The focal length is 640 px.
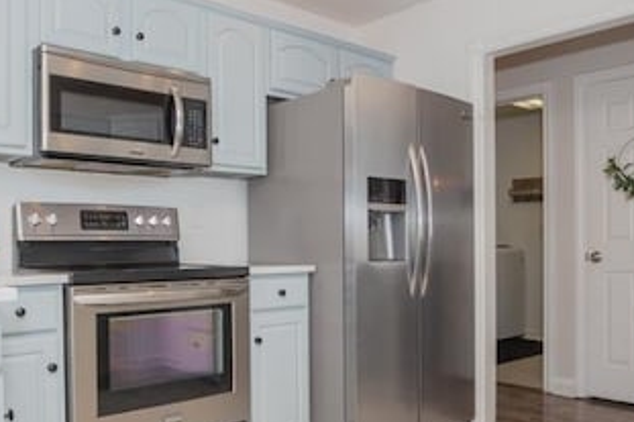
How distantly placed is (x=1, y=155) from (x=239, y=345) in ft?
3.90

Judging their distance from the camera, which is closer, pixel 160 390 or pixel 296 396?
pixel 160 390

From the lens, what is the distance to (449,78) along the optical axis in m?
3.70

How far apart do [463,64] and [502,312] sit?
3.46m

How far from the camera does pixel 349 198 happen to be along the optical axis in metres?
2.88

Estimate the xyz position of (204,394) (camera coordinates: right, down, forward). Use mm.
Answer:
(-457, 746, 2557)

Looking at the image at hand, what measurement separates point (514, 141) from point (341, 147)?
13.9ft

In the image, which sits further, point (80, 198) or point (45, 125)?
point (80, 198)

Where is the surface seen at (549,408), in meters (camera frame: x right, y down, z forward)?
(1.45, 1.24, 4.00)

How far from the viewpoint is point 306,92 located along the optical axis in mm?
3381

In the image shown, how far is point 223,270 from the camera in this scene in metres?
2.61

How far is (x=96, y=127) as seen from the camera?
255cm

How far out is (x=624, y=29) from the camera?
4.03m

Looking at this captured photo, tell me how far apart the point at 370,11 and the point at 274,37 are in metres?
0.93

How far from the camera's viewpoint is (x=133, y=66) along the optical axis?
8.74ft

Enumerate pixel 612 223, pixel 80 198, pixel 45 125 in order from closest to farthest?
pixel 45 125, pixel 80 198, pixel 612 223

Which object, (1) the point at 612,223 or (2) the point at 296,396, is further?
(1) the point at 612,223

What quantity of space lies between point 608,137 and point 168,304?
318 cm

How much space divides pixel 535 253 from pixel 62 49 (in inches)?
211

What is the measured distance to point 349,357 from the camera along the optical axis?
286cm

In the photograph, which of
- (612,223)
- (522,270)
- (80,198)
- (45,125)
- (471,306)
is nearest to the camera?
(45,125)

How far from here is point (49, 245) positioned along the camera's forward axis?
259 cm

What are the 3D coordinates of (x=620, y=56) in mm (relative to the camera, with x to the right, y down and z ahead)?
(1922, -973, 4205)
